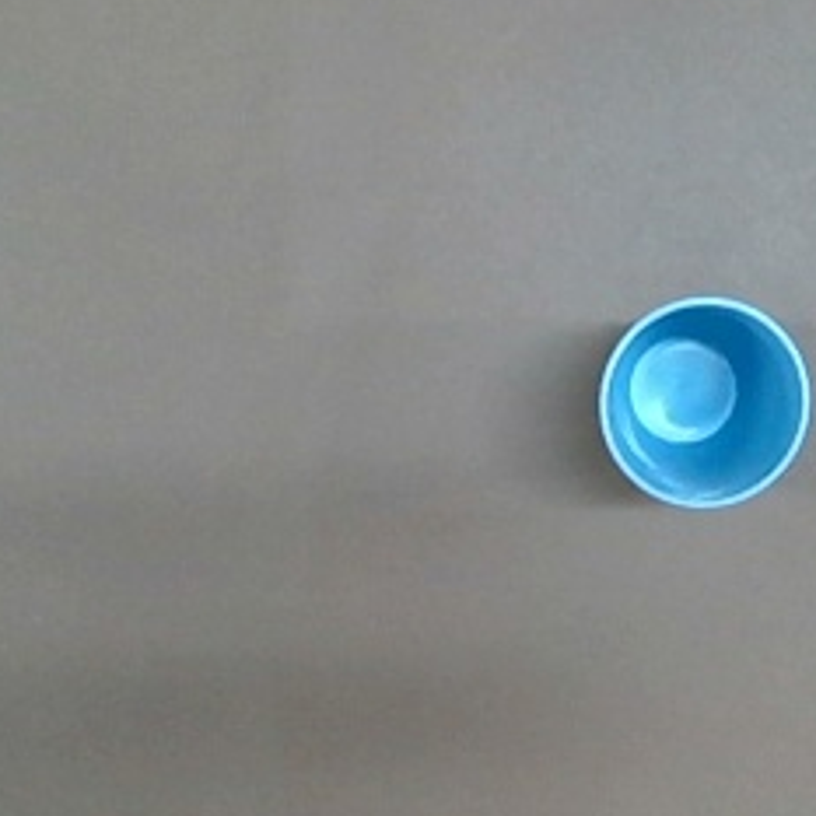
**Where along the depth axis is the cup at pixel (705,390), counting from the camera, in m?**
About 0.599 m

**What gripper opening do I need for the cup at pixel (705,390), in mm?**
About 89 mm

